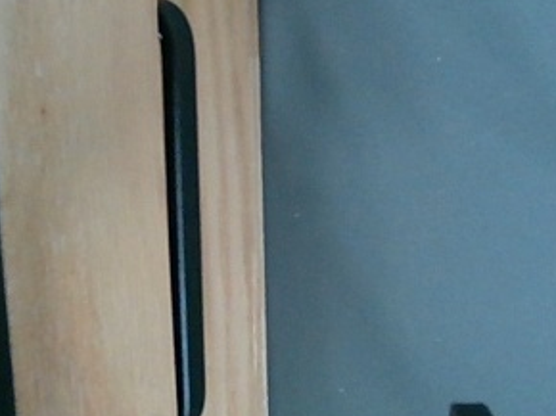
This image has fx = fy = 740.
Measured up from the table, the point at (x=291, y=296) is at 0.0 cm.
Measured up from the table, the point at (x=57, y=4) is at 21.3 cm.
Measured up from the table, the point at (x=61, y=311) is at 22.6 cm.
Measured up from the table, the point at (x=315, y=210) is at 0.0 cm.
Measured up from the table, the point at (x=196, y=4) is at 6.5 cm.
